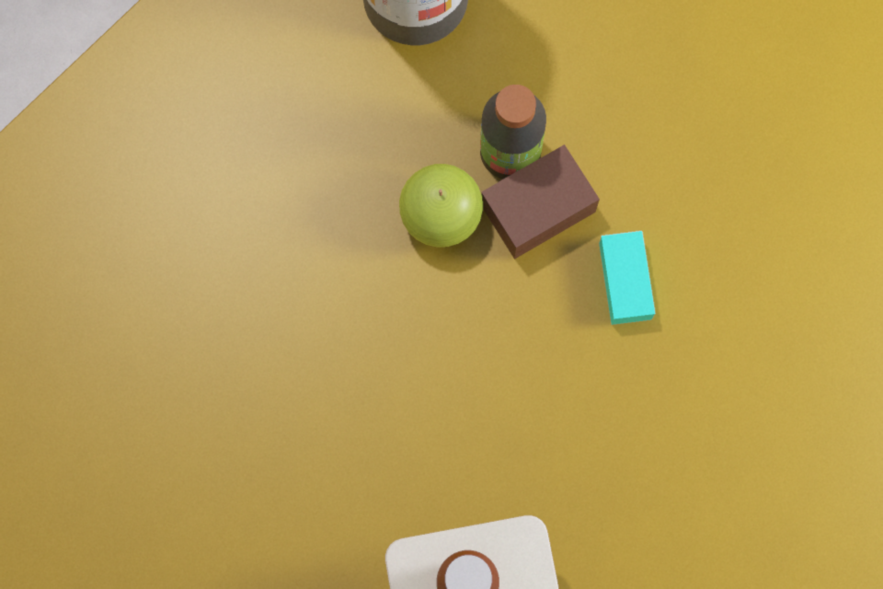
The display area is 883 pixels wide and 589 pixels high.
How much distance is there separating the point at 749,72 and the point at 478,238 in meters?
0.265

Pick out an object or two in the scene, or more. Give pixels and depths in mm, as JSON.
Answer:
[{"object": "bottle", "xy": [511, 131], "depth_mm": 1220}]

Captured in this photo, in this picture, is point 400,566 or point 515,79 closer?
point 400,566

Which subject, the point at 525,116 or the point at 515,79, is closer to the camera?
the point at 525,116

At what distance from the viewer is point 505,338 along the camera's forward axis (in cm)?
128.2

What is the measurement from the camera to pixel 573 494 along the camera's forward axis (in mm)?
1253

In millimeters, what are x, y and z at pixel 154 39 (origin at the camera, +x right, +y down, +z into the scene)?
(-238, -212, 1341)

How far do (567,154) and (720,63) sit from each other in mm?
163

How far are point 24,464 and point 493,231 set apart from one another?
0.413m

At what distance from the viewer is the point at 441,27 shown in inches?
51.80

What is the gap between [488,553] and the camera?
1169mm

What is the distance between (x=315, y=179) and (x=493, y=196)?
150 millimetres

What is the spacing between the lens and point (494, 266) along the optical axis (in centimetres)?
129.5

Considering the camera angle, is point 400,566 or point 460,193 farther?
point 460,193

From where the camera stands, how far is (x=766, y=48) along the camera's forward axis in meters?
1.336

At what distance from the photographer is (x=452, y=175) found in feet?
4.114

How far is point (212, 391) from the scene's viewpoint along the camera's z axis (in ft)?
4.177

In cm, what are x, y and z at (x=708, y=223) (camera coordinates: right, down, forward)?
(21.6, -5.8, 130.2)
